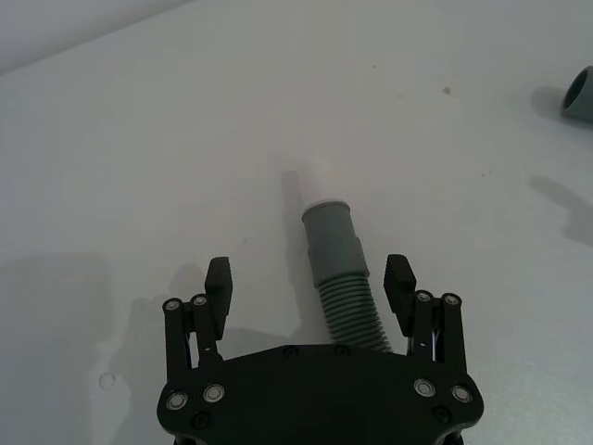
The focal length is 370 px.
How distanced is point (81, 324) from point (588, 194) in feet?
0.977

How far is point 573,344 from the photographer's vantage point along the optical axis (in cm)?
17.6

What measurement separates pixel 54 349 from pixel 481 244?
0.789 ft

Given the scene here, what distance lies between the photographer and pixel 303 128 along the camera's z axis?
243 millimetres

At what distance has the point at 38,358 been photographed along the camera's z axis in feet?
0.638

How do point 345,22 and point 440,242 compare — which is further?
point 345,22

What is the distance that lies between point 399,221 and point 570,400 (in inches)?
4.52

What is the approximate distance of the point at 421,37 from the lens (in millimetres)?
267

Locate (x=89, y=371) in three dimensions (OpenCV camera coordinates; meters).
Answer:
(-0.108, 0.077, 0.190)

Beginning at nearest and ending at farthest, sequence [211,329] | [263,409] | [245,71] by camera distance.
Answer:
1. [263,409]
2. [211,329]
3. [245,71]

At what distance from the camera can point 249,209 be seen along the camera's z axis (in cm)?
22.2

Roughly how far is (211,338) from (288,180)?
12.4 centimetres

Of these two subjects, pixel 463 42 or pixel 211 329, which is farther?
pixel 463 42

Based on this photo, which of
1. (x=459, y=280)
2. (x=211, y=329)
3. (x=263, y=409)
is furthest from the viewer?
(x=459, y=280)

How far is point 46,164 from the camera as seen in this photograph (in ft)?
0.816

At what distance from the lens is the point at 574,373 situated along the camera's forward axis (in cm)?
17.1

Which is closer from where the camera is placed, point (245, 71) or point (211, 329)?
point (211, 329)

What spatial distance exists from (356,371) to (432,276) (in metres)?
0.111

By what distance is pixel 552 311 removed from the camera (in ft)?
0.601

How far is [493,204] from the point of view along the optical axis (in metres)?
0.210

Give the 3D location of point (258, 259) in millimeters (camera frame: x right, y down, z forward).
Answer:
(-22, 20, 209)

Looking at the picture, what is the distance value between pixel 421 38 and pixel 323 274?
0.667 ft

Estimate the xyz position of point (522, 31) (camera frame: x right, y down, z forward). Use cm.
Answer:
(16.4, -13.9, 26.2)
